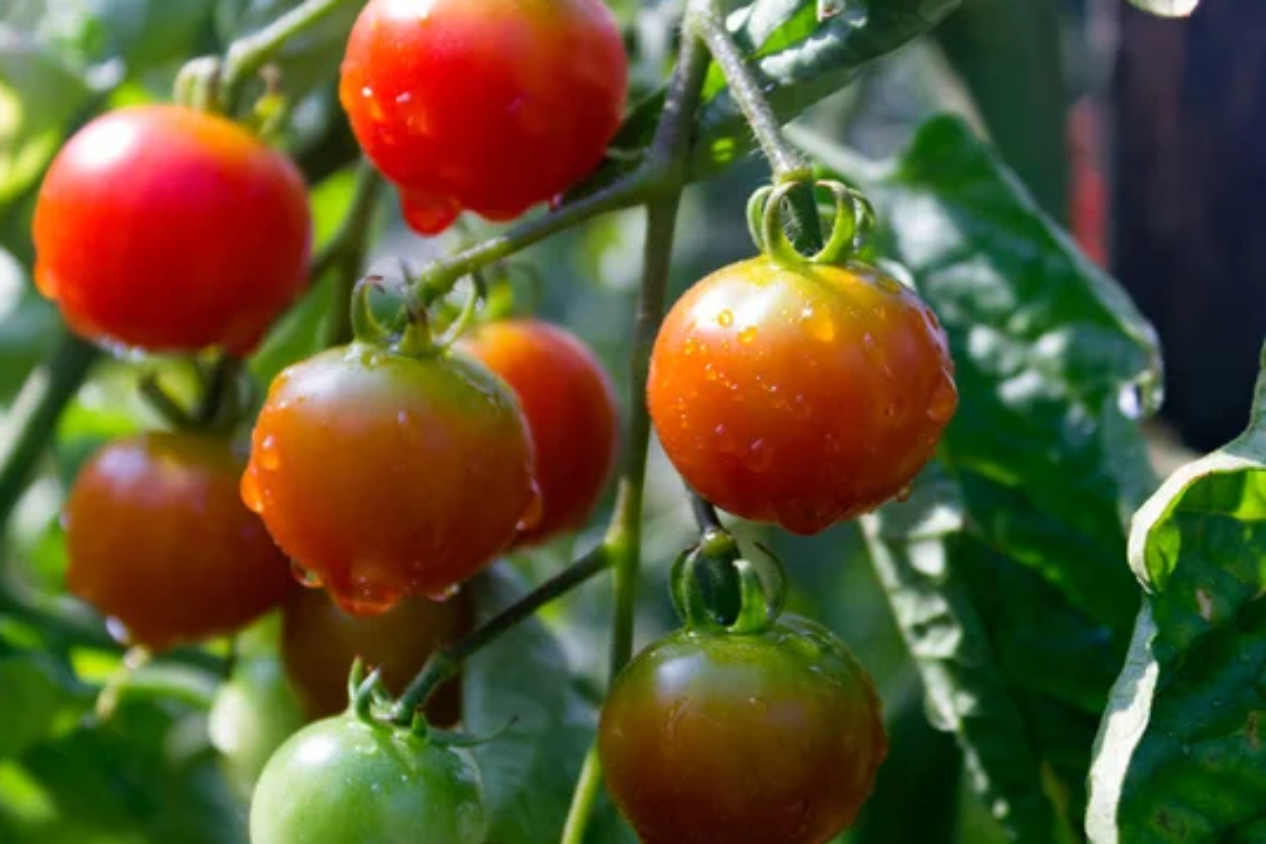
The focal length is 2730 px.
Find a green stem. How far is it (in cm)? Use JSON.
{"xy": [533, 232], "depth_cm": 27.3}
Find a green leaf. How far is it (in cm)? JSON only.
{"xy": [1012, 486], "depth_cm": 33.7}
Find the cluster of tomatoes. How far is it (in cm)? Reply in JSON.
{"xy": [479, 458], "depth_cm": 27.5}
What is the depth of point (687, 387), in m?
0.26
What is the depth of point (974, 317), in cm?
34.8
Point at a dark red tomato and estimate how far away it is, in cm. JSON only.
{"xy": [800, 390], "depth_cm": 25.5}
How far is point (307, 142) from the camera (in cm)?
40.7
